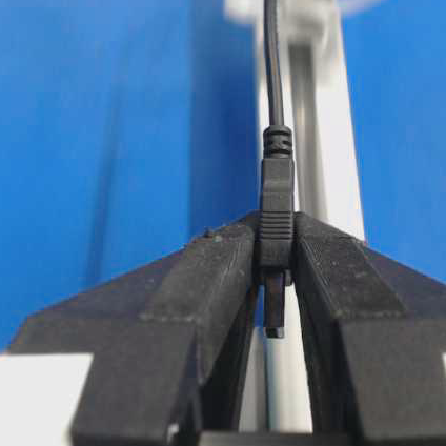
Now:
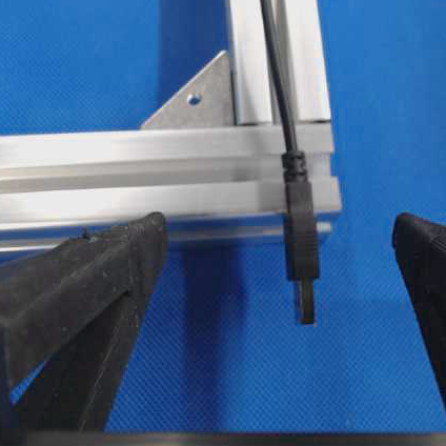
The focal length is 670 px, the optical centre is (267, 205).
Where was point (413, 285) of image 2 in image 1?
on the gripper
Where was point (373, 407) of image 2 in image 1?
out of view
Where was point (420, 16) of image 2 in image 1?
out of view
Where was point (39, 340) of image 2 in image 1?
on the gripper
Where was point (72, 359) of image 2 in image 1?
on the gripper
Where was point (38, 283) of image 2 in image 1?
on the gripper
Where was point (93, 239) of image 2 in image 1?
on the gripper
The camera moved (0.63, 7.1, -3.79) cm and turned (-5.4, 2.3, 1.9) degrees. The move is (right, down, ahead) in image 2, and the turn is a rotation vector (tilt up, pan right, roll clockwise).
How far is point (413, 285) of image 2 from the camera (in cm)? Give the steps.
Same point in image 1: it moves with the camera, so can't triangulate
Estimated depth ≈ 14.7 cm
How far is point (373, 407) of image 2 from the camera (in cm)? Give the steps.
Same point in image 1: out of view, so can't triangulate
Estimated depth ≈ 20.2 cm
